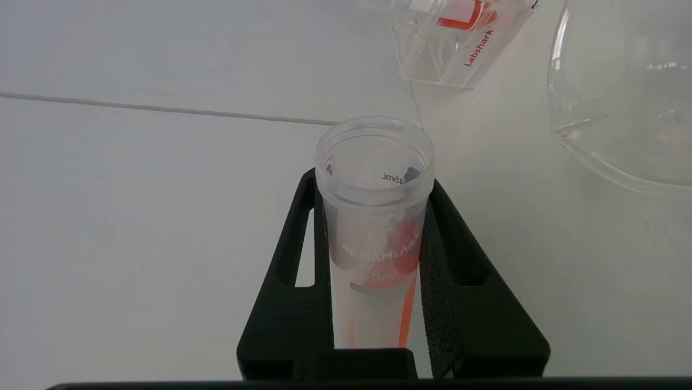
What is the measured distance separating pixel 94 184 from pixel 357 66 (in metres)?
0.308

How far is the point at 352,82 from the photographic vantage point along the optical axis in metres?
0.421

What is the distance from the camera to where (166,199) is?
30.3 cm

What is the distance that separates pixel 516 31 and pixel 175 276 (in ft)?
1.093

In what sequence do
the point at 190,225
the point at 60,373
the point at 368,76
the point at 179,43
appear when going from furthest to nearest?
the point at 368,76
the point at 179,43
the point at 190,225
the point at 60,373

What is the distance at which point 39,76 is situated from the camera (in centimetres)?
31.6

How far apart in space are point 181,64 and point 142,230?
18.1 centimetres

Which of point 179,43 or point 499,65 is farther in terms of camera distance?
point 179,43

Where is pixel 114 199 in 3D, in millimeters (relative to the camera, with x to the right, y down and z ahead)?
(-190, 6, 288)

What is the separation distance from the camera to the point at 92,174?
291mm

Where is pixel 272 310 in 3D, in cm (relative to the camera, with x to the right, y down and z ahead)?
(-1.5, 2.5, 7.3)

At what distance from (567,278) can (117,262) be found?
33.7cm

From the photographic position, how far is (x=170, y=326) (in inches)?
10.55

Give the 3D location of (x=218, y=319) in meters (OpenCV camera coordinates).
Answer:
(-0.100, 0.102, 0.278)

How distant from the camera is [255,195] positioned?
330mm

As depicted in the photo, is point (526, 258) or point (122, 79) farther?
point (122, 79)

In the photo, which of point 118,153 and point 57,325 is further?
point 118,153

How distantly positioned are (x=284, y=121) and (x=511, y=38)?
0.225 meters

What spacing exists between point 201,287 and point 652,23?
34.6cm

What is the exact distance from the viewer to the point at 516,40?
289 mm

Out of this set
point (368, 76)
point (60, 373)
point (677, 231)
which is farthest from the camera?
point (368, 76)

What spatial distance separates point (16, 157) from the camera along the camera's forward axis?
28.0 cm

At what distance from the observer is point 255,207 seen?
1.068 feet
